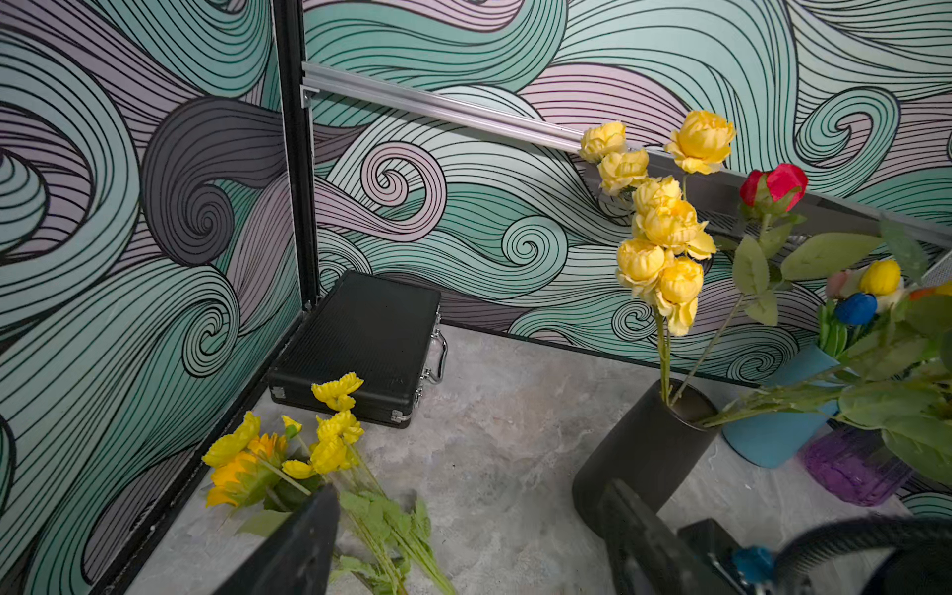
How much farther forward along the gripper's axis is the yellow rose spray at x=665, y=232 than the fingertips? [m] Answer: About 0.229 m, forward only.
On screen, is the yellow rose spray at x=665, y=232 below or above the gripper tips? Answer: The yellow rose spray at x=665, y=232 appears above the gripper tips in the frame.
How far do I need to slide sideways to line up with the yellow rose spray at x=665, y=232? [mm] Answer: It comes to 174 mm to the right.
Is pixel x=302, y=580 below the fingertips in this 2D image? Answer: Yes.
